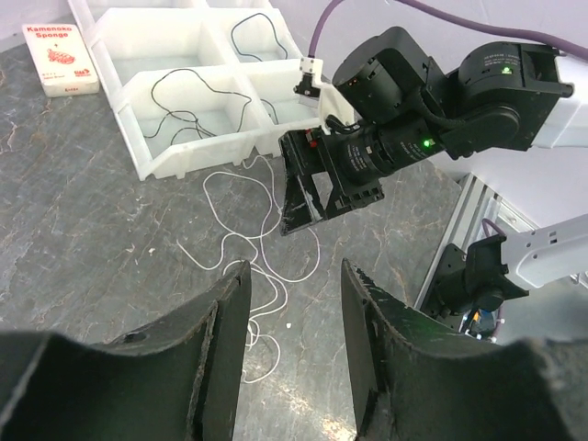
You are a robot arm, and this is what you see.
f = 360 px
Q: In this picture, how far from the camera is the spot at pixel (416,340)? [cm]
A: approximately 6.9 centimetres
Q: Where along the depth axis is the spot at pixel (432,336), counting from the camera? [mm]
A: approximately 72 millimetres
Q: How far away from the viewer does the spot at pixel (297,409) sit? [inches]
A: approximately 17.3 inches
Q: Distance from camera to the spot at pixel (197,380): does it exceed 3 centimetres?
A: yes
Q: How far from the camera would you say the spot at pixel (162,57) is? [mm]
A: approximately 590 millimetres
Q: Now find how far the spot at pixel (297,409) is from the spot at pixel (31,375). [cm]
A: approximately 46.3 centimetres
